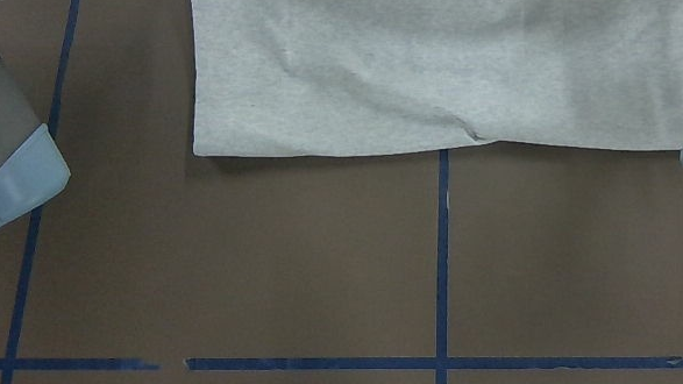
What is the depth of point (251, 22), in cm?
85.9
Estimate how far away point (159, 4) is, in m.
0.889
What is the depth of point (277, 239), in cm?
79.4
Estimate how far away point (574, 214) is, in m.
0.808
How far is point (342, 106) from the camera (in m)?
0.841
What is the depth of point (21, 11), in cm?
88.1
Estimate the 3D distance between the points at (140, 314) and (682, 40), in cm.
60.1
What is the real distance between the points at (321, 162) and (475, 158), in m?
0.156
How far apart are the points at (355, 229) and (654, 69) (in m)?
0.346
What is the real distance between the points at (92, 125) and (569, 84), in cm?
49.1
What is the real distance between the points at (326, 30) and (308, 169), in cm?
14.7
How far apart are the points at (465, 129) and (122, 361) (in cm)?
38.7
